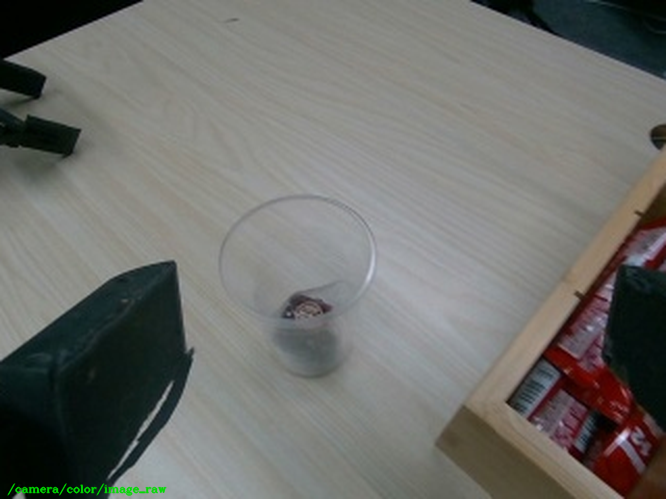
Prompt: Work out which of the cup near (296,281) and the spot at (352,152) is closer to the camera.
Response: the cup near (296,281)

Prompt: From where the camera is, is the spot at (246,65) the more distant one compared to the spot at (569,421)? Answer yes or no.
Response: yes

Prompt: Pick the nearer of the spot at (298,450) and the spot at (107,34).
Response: the spot at (298,450)

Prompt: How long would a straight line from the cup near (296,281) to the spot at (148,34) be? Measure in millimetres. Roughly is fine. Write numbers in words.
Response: three hundred eighty-four millimetres

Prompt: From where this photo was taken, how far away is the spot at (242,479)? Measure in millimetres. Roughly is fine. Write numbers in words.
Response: two hundred thirty-eight millimetres

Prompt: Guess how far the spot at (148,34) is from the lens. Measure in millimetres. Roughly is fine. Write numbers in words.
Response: four hundred ninety-two millimetres

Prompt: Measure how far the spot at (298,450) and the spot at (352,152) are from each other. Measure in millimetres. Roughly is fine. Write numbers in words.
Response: two hundred thirty-four millimetres

